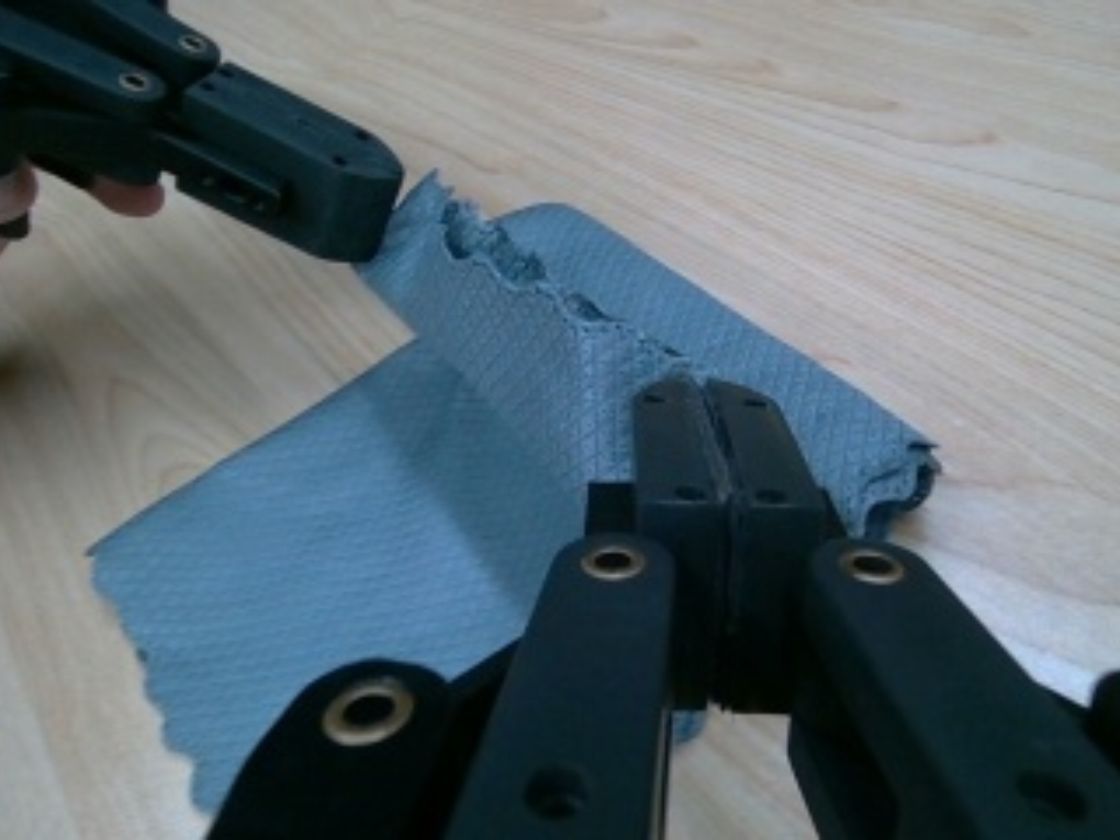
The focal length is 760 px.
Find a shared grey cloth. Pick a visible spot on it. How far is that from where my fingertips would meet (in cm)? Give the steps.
Where the fingertips would meet: at (695, 464), depth ≈ 11.2 cm
Shared grey cloth: at (362, 544), depth ≈ 16.8 cm
Forward = object depth - fingertip depth = 16.8 - 11.2 = 5.6 cm
Right of the fingertips ≈ -6.9 cm
Down from the fingertips ≈ 2.1 cm
Straight-line distance = sqrt(forward^2 + right^2 + down^2) = sqrt(5.6^2 + (-6.9)^2 + 2.1^2) = 9.1 cm
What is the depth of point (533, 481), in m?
0.168
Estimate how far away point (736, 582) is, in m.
0.078
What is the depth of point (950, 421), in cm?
16.2
